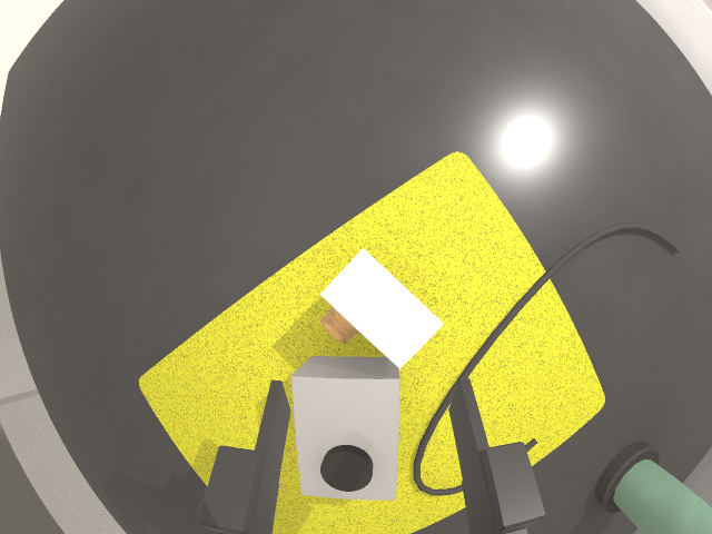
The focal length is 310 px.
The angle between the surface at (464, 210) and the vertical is 90°.
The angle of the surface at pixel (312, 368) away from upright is 0°.
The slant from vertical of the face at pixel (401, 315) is 90°.
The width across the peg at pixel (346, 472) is 3.4 centimetres.
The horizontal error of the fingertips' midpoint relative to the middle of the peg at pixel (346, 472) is 7.7 centimetres.
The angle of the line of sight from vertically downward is 6°.
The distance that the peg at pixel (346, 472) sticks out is 0.9 centimetres.
